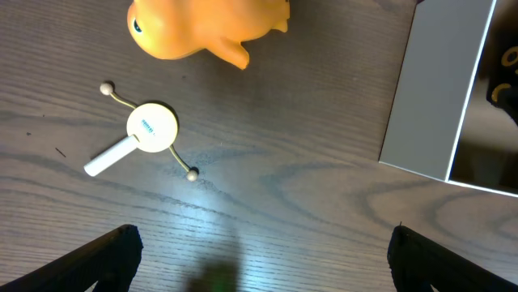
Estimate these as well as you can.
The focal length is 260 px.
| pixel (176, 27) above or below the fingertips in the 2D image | above |
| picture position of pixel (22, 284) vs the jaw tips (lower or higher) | lower |
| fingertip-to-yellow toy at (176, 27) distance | 19 cm |
